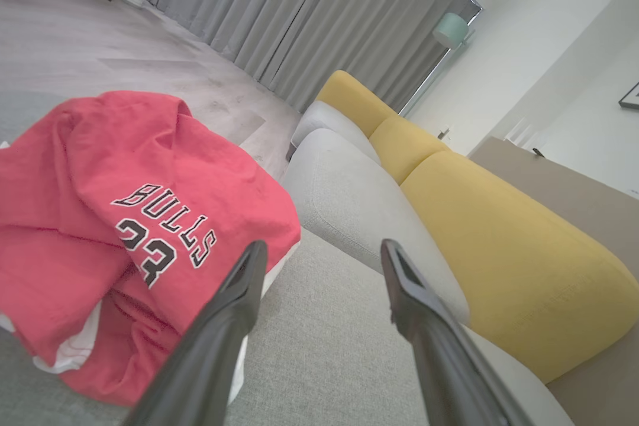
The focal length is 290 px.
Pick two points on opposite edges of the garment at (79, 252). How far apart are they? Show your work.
Physical span ≈ 17.1 cm
Opposite edges: (12, 322), (204, 126)
Span in pixels = sqrt((204 - 12)^2 + (322 - 126)^2) = 274 px
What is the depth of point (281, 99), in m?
3.330
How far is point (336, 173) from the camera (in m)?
0.875
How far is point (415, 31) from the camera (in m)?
3.128
